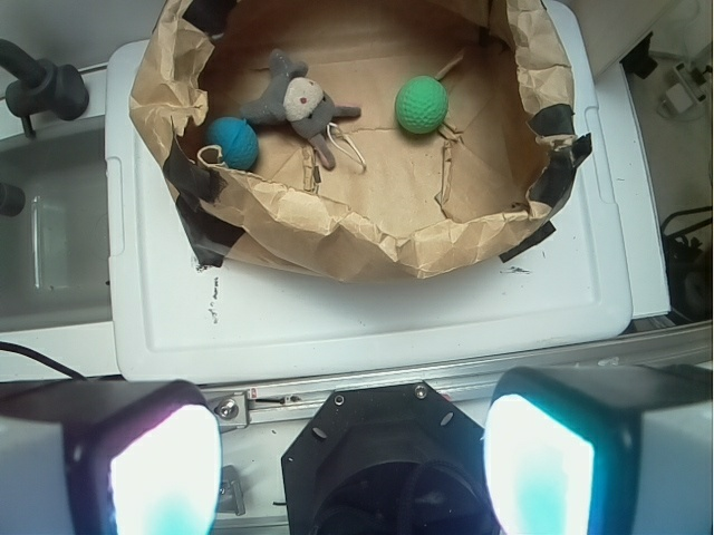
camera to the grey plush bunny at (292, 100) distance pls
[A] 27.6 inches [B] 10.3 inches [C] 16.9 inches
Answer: [B] 10.3 inches
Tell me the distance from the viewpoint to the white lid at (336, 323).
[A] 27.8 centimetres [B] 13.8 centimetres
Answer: [A] 27.8 centimetres
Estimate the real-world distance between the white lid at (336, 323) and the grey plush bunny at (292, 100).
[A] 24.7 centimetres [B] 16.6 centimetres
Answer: [B] 16.6 centimetres
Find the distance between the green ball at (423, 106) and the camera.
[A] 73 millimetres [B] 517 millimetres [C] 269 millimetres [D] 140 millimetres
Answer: [C] 269 millimetres
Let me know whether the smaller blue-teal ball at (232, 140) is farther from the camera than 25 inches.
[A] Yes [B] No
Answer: [B] No
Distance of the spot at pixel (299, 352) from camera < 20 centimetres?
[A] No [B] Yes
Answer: [A] No
